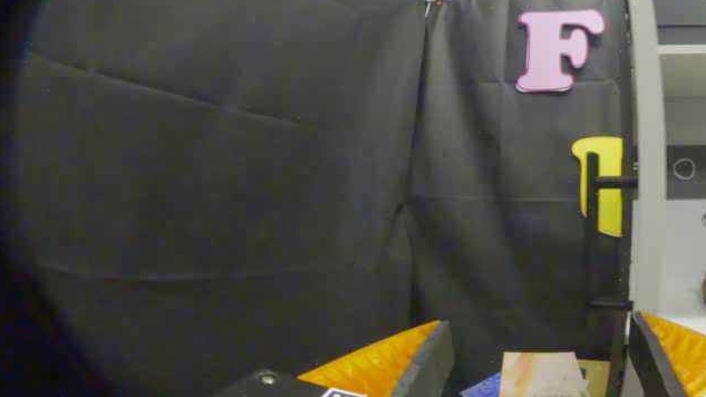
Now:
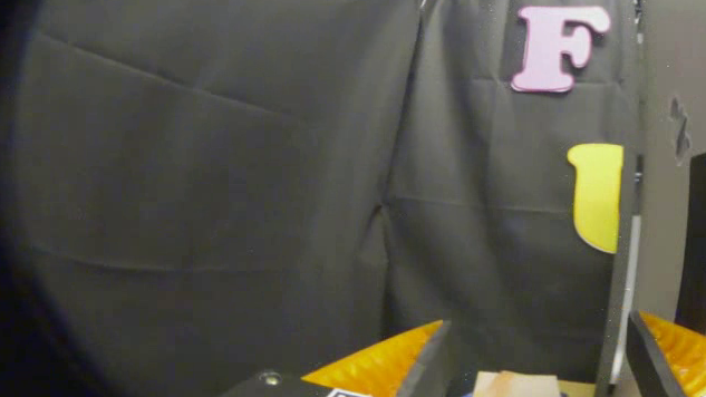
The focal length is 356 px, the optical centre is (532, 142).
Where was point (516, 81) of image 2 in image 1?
[521, 83]
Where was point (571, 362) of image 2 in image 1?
[586, 341]
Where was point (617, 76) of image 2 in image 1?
[613, 74]
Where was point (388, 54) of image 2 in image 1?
[398, 62]
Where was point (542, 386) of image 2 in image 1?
[563, 362]
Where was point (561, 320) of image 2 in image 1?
[575, 302]
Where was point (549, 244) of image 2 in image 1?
[559, 231]
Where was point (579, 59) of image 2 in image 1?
[577, 60]
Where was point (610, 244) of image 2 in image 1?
[616, 228]
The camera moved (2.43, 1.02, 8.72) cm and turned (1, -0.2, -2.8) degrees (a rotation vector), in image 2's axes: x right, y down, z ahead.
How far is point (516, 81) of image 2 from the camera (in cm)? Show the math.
Match in image 1: (521, 83)
Lens distortion: too large to triangulate
Depth ≈ 109.0 cm
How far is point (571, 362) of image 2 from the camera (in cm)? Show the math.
Match in image 1: (586, 341)
Lens distortion: too large to triangulate
Depth ≈ 83.9 cm
